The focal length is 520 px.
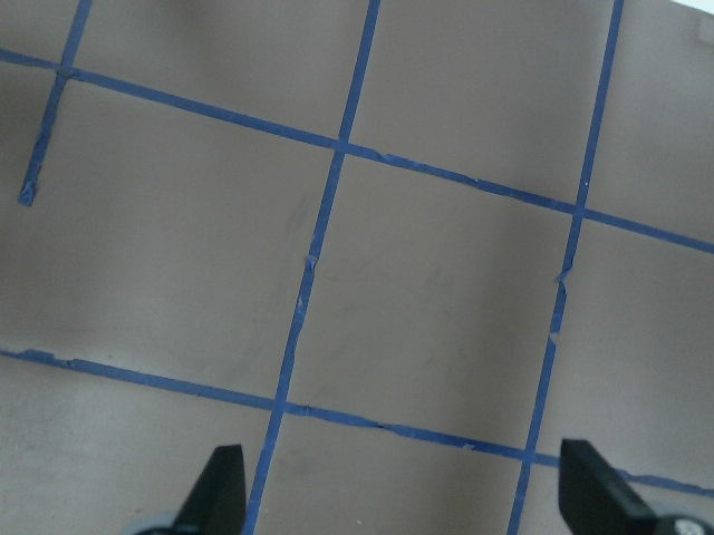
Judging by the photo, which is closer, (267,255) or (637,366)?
(267,255)

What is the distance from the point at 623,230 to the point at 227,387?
0.40 metres

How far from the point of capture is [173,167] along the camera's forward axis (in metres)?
0.45

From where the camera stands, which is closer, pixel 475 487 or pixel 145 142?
pixel 145 142

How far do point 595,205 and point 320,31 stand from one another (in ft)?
1.01

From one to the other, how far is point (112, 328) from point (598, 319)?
0.45m

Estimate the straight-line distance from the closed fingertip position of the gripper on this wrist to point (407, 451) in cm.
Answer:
33.1

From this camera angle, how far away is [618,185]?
50.8 centimetres

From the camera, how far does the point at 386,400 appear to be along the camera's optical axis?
468mm

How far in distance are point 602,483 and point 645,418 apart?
45.4 cm

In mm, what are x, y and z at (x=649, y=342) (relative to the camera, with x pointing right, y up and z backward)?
(282, -77, -507)

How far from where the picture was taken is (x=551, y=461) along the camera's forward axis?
0.49 meters

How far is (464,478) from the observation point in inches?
18.76

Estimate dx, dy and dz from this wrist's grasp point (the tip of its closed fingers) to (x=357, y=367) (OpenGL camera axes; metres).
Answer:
(-0.016, -0.033, -0.306)

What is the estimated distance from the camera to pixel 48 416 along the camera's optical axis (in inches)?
16.84

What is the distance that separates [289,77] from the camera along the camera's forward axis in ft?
1.53

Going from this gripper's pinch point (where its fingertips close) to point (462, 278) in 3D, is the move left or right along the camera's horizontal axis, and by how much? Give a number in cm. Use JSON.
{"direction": "right", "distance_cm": 8.2}

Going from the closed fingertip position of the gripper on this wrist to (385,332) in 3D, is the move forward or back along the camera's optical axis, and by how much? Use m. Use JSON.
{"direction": "forward", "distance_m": 0.311}

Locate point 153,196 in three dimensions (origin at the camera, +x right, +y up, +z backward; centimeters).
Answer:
(-18.1, 5.8, -44.5)

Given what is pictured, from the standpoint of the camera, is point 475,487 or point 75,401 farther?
point 475,487

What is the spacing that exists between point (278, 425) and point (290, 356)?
2.41 inches

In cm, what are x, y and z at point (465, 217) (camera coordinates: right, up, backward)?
(9.6, 4.4, -48.5)

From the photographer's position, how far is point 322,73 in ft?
1.54

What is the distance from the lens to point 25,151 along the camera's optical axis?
432 mm

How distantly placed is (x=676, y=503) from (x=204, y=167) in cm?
55.5
